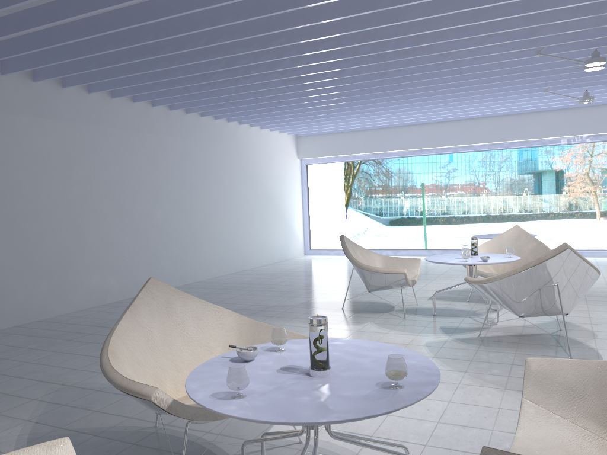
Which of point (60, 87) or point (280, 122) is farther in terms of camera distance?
point (280, 122)

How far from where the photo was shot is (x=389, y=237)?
11872mm

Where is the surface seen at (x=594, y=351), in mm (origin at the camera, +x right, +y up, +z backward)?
(1982, -842, -3583)

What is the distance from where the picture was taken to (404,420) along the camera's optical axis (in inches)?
102

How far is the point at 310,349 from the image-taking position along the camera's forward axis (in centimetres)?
169

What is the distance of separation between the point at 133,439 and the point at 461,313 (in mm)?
3336

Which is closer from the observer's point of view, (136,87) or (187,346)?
(187,346)

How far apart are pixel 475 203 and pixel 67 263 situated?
8164 mm

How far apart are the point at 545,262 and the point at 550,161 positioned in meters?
7.74

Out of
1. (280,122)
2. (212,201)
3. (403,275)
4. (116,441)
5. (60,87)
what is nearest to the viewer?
(116,441)

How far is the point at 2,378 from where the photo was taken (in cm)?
353

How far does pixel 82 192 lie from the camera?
5.95m

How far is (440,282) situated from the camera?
672 centimetres

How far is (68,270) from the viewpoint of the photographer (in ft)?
18.9

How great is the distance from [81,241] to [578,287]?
497 cm

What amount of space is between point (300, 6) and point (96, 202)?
3653 millimetres

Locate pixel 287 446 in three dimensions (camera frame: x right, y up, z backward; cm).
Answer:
(-7, -98, -236)

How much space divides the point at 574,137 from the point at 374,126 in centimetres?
342

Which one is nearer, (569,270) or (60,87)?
(569,270)

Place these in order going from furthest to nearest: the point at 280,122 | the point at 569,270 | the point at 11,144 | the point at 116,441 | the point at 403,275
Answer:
the point at 280,122, the point at 11,144, the point at 403,275, the point at 569,270, the point at 116,441

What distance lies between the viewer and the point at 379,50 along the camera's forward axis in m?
4.86

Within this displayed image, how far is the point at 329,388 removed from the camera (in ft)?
5.13

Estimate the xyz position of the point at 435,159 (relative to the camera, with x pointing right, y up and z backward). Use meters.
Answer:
(2.84, 1.46, -11.32)
